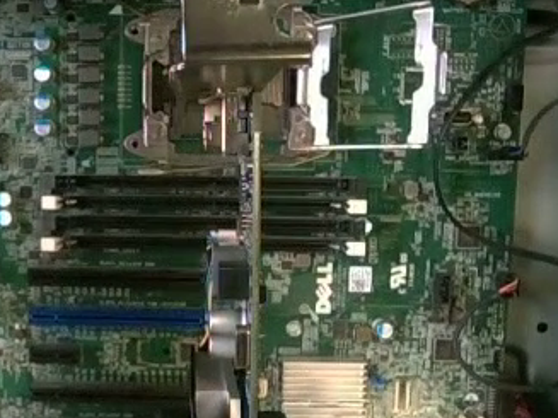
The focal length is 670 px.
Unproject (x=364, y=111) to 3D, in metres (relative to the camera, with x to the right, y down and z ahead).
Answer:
(0.040, -0.047, 0.342)

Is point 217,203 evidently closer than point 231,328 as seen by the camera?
No

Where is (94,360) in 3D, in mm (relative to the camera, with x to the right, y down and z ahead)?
(-95, 79, 336)

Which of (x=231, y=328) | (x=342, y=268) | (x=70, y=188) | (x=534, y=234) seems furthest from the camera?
(x=534, y=234)

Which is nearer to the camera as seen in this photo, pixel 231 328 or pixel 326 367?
pixel 231 328

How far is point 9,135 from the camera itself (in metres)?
0.33

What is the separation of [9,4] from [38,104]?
5.4 centimetres

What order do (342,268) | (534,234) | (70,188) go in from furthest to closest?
(534,234) > (342,268) > (70,188)

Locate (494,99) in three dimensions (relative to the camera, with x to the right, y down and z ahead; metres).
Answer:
(0.102, -0.052, 0.347)

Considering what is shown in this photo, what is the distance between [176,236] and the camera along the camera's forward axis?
33.3 centimetres

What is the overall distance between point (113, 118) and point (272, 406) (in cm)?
16.7

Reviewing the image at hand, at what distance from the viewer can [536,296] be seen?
1.213 ft

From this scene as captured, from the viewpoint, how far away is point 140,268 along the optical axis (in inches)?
13.09

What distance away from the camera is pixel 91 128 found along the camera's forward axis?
0.33 metres

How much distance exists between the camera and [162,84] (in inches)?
12.99

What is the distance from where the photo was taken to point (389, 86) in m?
0.34

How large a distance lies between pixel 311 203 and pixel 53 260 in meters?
0.13

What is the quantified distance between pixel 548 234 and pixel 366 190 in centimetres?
10.1

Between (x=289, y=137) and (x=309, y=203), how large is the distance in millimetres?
34

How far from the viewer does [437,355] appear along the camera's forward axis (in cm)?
35.1

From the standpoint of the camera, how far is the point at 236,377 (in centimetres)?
14.5

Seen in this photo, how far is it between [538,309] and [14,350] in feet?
0.90

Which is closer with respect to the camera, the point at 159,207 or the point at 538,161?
the point at 159,207
